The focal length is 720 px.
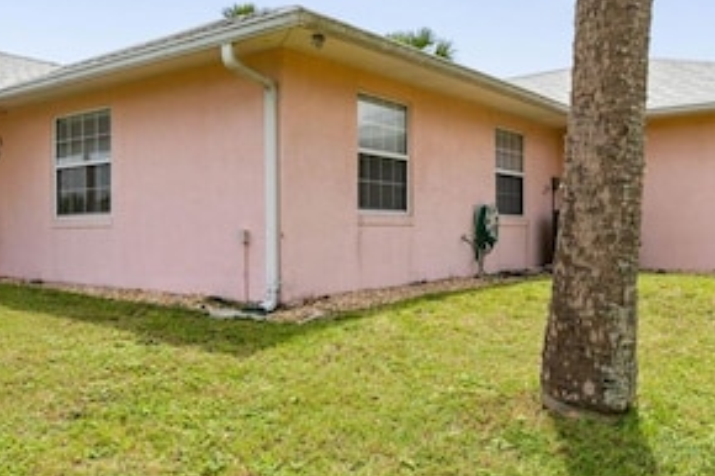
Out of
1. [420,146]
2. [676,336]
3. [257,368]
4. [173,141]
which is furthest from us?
[420,146]

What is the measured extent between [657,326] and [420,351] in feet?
7.55

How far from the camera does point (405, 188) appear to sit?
30.9ft

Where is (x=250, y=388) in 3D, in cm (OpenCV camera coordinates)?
(-73, 100, 479)

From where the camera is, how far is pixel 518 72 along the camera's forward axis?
1692 centimetres

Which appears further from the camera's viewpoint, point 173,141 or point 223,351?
point 173,141

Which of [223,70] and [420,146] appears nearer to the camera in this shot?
[223,70]

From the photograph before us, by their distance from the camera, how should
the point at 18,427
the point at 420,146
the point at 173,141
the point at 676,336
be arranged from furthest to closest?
the point at 420,146, the point at 173,141, the point at 676,336, the point at 18,427

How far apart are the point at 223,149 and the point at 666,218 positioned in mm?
8303

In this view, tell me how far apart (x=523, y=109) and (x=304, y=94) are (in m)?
5.05

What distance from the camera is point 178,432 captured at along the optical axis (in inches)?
159

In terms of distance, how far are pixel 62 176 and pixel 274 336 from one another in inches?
190

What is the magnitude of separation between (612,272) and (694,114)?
29.8 ft

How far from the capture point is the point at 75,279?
9.04m

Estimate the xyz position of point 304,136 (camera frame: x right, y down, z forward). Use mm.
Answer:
(-585, -1045, 7554)

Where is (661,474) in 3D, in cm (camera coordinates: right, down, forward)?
(139, 113, 390)

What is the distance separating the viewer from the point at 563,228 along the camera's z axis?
456cm

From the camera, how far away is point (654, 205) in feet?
43.3

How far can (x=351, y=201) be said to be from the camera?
328 inches

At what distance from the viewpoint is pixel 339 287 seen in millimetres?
8176

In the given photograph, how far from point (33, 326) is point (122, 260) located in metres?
2.38

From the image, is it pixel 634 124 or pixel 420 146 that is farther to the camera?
pixel 420 146

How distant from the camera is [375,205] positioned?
8.87m
